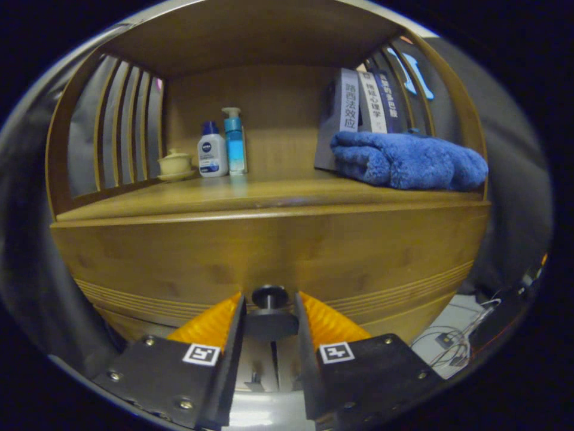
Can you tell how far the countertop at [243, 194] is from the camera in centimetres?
14.2cm

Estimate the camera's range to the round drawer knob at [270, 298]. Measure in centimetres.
12.8cm

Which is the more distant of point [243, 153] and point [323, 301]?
point [243, 153]

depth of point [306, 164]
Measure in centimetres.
48.6cm

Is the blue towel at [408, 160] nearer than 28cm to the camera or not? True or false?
true

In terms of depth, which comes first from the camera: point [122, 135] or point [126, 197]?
point [126, 197]

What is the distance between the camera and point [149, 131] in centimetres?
35.1cm

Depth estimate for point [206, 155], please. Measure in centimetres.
37.1cm

